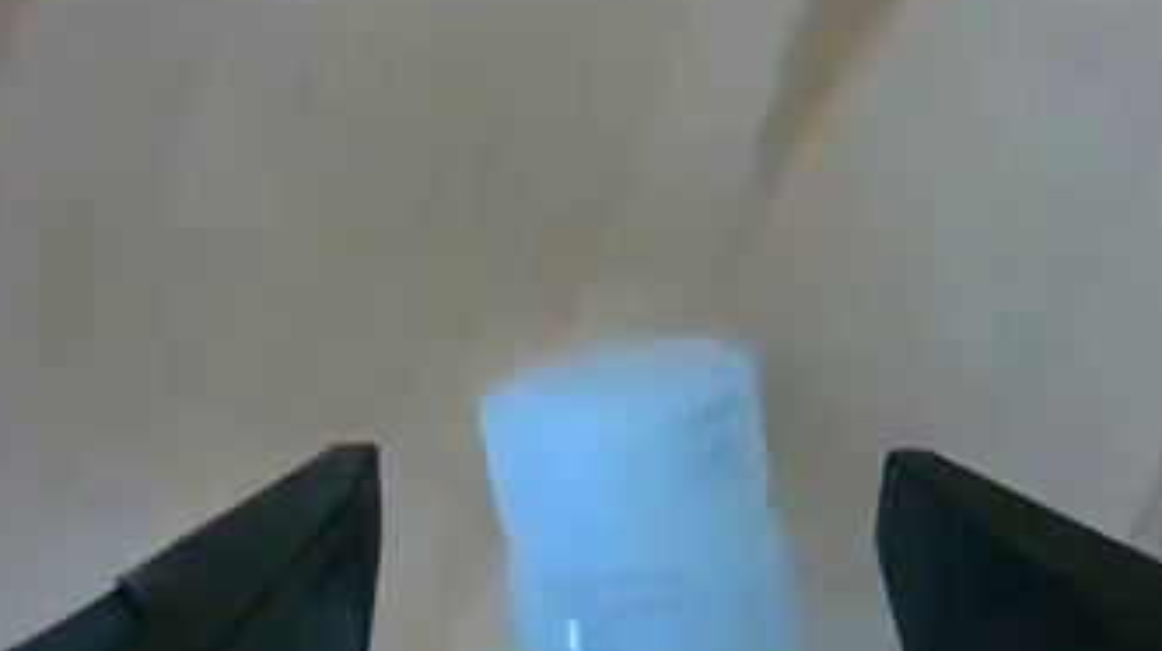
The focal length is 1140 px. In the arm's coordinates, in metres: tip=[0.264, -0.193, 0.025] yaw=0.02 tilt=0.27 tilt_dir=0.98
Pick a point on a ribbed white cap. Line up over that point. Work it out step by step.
Ribbed white cap: at (624, 439)
Going straight down, the gripper lands at: (605, 443)
Error right in the picture ≈ 0.002 m
Error up in the picture ≈ 0.000 m
Picture right, in the arm's axes = (cos(yaw), sin(yaw)) = (cos(0.02), sin(0.02)) = (1.000, 0.020)
Picture up, in the arm's axes = (-sin(yaw), cos(yaw)) = (-0.020, 1.000)
Move = error right × picture right + error up × picture up = 0.002 × (1.000, 0.020) + 0.000 × (-0.020, 1.000) = (0.002, 0.000) m
Goal = tip + move = (0.264, -0.193) + (0.002, 0.000) = (0.266, -0.193) m
Length of the move = √(0.002² + 0.000²) = 0.002 m
Already lined up (within 0.02 m)? 0.002 < 0.02, so yes
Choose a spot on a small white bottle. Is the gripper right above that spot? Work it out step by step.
Small white bottle: at (656, 596)
Going straight down, the gripper lands at: (605, 443)
Error right in the picture ≈ 0.006 m
Error up in the picture ≈ -0.019 m
Picture right, in the arm's axes = (cos(yaw), sin(yaw)) = (cos(0.02), sin(0.02)) = (1.000, 0.020)
Picture up, in the arm's axes = (-sin(yaw), cos(yaw)) = (-0.020, 1.000)
Move = error right × picture right + error up × picture up = 0.006 × (1.000, 0.020) + (-0.019) × (-0.020, 1.000) = (0.006, -0.019) m
Goal = tip + move = (0.264, -0.193) + (0.006, -0.019) = (0.270, -0.212) m
Length of the move = √(0.006² + (-0.019)²) = 0.01992 m
Lined up (within 0.02 m)? 0.01992 < 0.02, so yes
